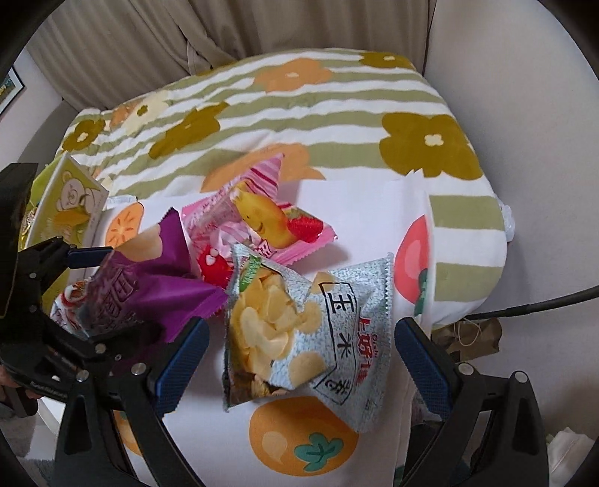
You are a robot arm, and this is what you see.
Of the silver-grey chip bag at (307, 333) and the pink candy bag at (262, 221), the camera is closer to the silver-grey chip bag.
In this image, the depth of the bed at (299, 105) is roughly 552 mm.
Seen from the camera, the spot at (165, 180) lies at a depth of 503 mm.
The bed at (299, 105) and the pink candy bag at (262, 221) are 574 mm apart.
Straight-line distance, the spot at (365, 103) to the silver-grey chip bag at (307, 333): 639 mm.
